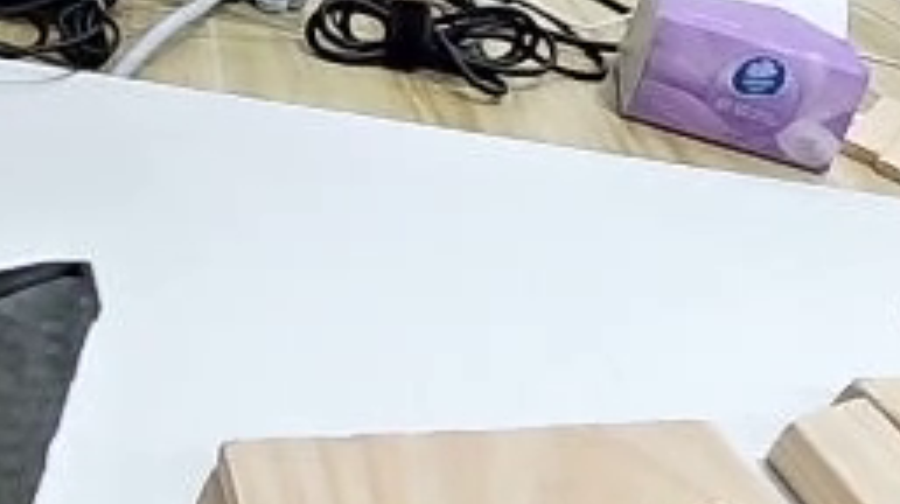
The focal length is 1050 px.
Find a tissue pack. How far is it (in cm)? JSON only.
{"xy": [744, 68], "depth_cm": 57.5}
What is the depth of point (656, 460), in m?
0.287
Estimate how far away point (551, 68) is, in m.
0.625
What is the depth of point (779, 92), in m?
0.577
